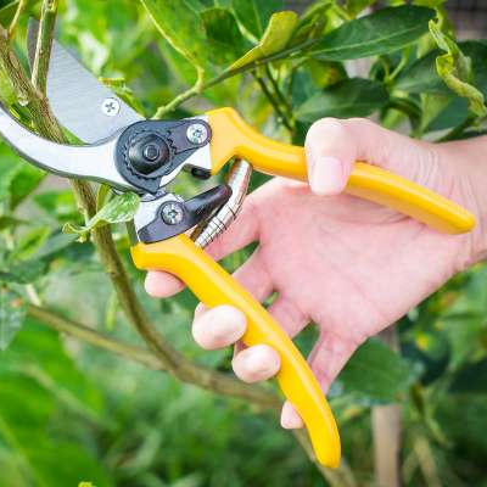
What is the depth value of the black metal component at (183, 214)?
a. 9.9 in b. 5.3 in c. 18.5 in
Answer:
c
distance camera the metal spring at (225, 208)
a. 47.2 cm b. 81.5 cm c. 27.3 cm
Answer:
a
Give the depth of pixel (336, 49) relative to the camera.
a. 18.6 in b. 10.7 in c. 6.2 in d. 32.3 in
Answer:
a
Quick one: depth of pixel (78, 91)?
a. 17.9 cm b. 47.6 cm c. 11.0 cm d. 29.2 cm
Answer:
b
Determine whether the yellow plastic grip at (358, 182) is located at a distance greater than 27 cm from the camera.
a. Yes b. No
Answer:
a
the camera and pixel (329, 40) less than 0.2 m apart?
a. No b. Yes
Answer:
a
